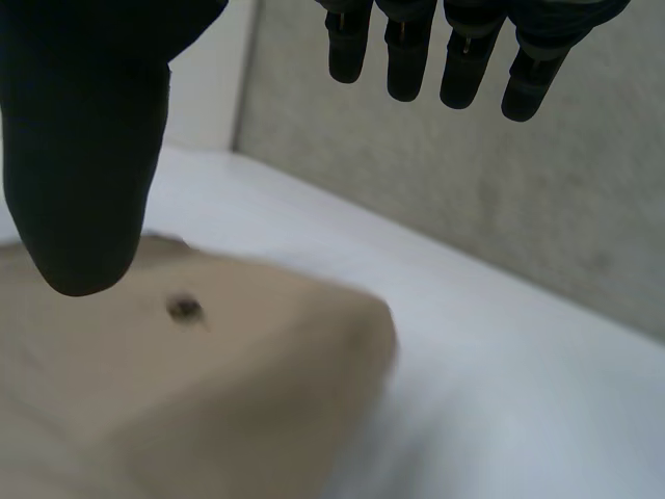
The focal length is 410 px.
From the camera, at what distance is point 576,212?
58.6cm

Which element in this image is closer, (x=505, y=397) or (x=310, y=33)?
(x=505, y=397)

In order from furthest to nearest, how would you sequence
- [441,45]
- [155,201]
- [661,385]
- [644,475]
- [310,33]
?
[310,33] > [441,45] > [155,201] > [661,385] > [644,475]

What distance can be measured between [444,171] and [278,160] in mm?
381

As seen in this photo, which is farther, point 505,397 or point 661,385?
point 661,385

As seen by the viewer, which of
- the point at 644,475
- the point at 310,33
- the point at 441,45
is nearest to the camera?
the point at 644,475

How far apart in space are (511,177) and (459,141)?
10.1 centimetres

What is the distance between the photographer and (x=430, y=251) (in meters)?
0.639

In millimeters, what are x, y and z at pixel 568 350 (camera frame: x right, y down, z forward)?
(259, 113, 439)

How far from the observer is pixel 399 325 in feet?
1.296

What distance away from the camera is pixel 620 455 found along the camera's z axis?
30.2cm

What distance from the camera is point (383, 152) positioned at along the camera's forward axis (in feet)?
2.469

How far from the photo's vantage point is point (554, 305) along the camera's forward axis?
0.562 metres

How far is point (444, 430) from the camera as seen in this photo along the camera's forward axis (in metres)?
0.279

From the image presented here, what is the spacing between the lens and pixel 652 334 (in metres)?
0.553

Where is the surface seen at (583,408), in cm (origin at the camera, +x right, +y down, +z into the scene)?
(21.7, 13.8, 34.5)

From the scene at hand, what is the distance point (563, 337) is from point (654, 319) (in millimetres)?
188

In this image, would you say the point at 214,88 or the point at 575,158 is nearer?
the point at 575,158

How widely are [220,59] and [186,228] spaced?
0.552 meters

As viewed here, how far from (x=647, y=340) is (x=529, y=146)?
1.015 feet

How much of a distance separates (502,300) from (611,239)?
19.3cm

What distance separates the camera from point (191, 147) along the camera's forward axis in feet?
2.933

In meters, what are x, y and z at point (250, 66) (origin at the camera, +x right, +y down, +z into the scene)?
(-0.175, -0.405, 0.916)
